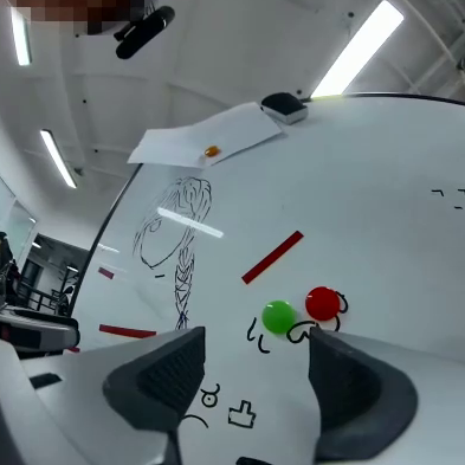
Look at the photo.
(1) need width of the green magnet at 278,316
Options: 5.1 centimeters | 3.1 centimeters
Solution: 3.1 centimeters
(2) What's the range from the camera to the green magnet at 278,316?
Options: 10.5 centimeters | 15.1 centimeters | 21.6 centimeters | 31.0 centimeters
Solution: 15.1 centimeters
